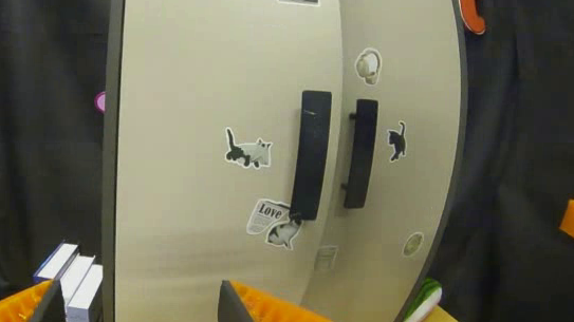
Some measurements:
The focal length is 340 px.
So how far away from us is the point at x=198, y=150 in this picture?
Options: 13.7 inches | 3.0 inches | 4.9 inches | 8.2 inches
13.7 inches
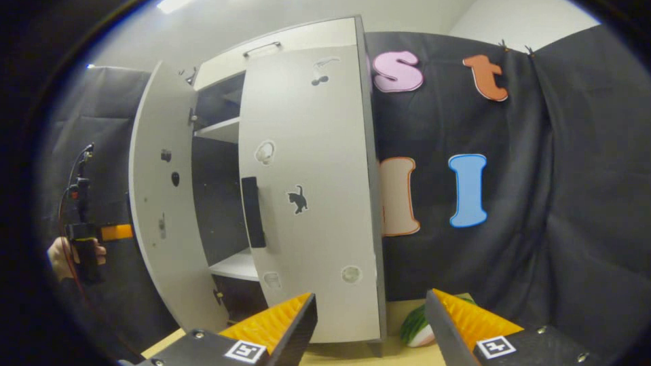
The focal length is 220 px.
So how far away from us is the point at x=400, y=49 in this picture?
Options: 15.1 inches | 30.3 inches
30.3 inches
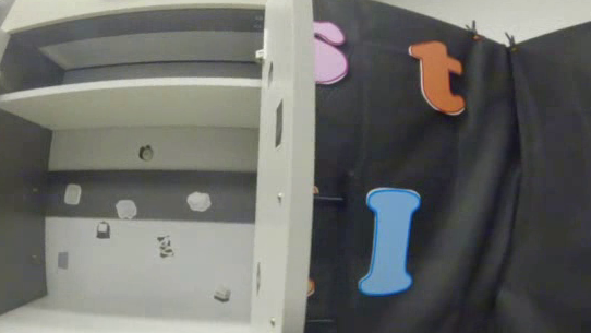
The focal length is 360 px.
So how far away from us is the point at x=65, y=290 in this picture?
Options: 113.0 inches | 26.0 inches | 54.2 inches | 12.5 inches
26.0 inches
